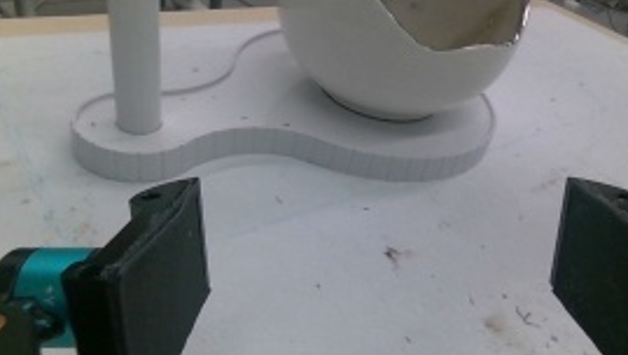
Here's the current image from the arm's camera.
### Please compare the spot at pixel x=87, y=344 and the spot at pixel x=458, y=211 and say which is nearer to the camera.
the spot at pixel x=87, y=344

### Which has more distance from the camera: the spot at pixel x=232, y=176 or the spot at pixel x=143, y=253?
the spot at pixel x=232, y=176

### So how far is the spot at pixel x=87, y=344 from the spot at pixel x=458, y=211? Roughly is fine. Write numbers in words.
twenty-one centimetres

### Looking at this photo, what's the depth of the spot at pixel x=124, y=145? Roughly is fine. Write numbers in words.
twenty-three centimetres

### Does the camera see the spot at pixel x=215, y=332 at a greater distance than the spot at pixel x=356, y=272?
no

